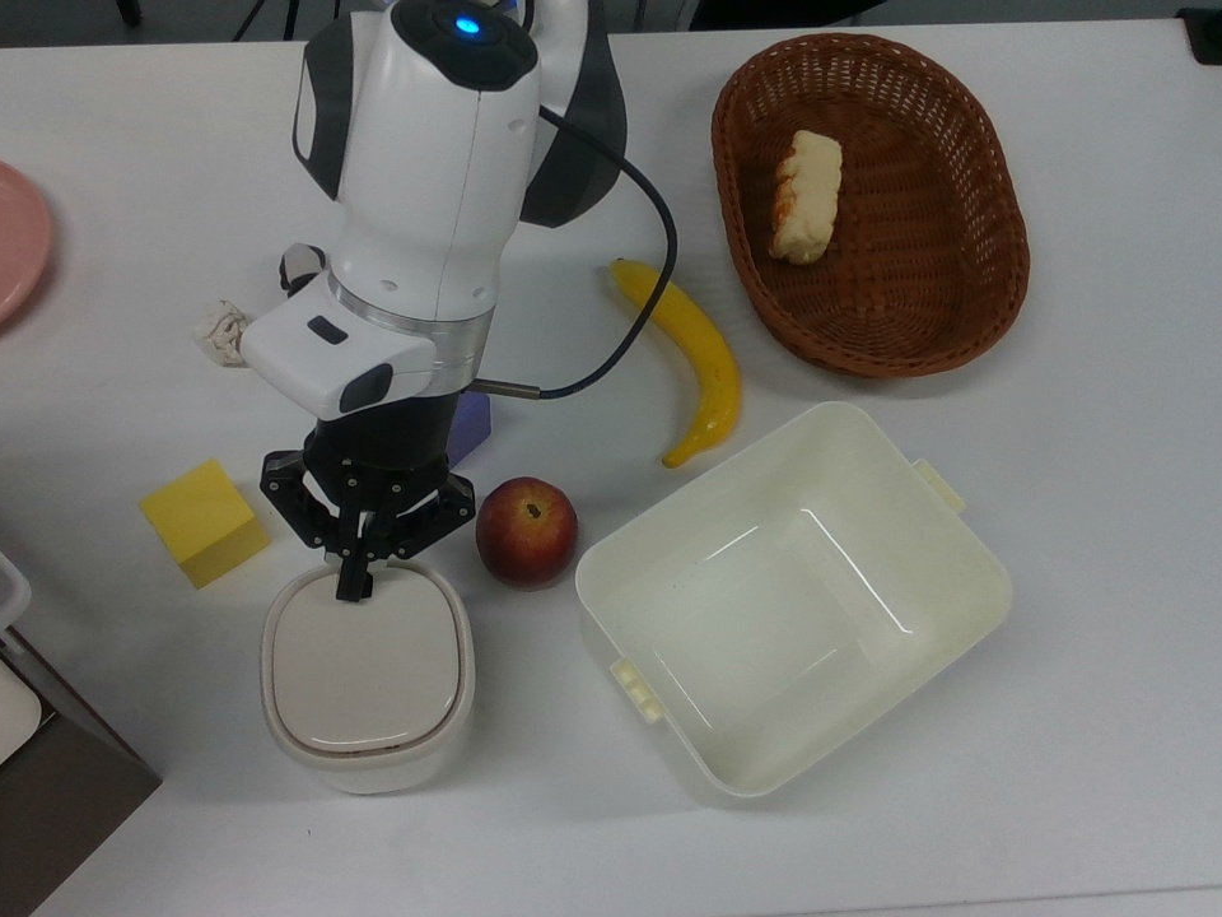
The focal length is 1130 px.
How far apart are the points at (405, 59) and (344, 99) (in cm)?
6.7
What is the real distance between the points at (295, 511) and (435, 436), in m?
0.105
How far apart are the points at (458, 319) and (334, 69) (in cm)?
13.7
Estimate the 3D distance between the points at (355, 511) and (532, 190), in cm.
20.8
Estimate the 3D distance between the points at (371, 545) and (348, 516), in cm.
3.0
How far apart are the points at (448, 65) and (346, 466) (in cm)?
24.4
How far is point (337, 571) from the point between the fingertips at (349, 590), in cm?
2.5
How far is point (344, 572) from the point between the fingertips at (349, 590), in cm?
2.8
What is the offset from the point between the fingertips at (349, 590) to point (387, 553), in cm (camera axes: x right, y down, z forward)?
2.8, -2.6, -2.6
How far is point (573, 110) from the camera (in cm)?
60.5
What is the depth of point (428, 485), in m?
0.659
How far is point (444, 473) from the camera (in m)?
0.658
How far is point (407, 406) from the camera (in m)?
0.594
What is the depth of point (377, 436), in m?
0.603
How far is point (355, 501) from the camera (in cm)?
65.3
